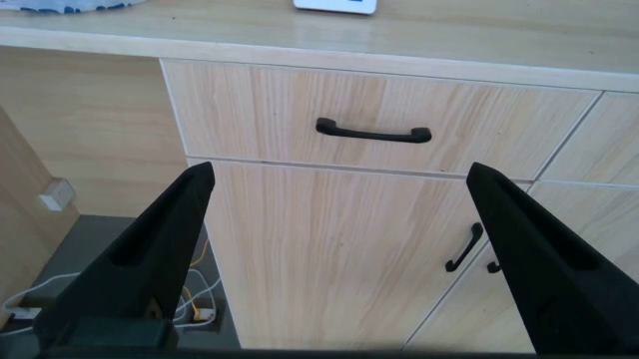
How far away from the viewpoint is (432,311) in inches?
28.15

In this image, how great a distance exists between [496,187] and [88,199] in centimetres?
144.2

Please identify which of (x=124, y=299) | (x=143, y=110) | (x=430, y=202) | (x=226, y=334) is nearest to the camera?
(x=124, y=299)

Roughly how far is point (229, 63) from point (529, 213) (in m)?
0.295

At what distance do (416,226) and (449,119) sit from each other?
210mm

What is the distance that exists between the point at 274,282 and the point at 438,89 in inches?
18.41

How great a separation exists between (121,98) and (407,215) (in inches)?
32.55

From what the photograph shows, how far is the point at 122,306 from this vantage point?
0.070 meters

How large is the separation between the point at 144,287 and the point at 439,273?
609 mm

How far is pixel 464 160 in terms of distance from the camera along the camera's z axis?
42.1 cm

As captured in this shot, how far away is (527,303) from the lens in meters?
0.094

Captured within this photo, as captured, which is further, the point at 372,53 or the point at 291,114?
the point at 291,114

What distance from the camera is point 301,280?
637mm

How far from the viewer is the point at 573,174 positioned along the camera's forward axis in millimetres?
445

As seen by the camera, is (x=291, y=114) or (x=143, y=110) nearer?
(x=291, y=114)

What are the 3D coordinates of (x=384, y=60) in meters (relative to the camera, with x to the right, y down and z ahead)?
(0.064, -0.125, 0.315)

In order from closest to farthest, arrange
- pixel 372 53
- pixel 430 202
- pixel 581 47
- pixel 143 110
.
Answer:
pixel 372 53 → pixel 581 47 → pixel 430 202 → pixel 143 110

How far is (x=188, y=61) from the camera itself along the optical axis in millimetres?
317

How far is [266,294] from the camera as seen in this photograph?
26.72 inches

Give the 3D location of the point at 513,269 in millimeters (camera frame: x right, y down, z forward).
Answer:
(60, 24, 101)

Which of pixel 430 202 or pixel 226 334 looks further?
pixel 226 334

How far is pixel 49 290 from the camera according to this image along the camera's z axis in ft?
3.523

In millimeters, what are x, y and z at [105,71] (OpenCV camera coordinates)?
(-540, -304, 831)
